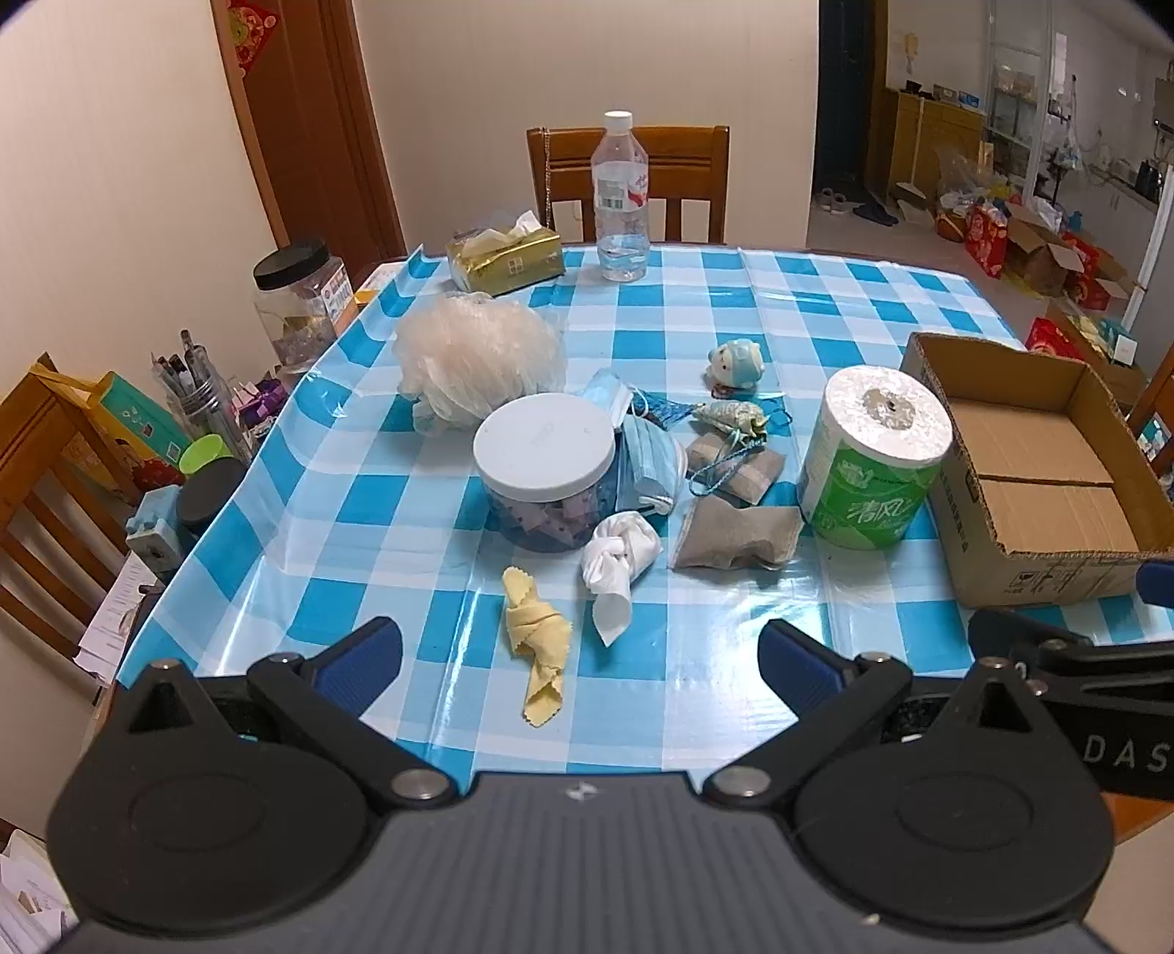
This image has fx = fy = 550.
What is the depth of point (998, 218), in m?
2.143
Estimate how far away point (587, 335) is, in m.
0.590
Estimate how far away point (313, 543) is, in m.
0.421
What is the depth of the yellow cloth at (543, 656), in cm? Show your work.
Physical span ≈ 9.4 cm
Endpoints: (526, 572), (556, 714)
Span in the image = √((556 - 526)² + (714 - 572)²) = 145 px
Distance from the camera = focal length × physical span / span in the image = 550 × 9.4 / 145 = 35.7 cm
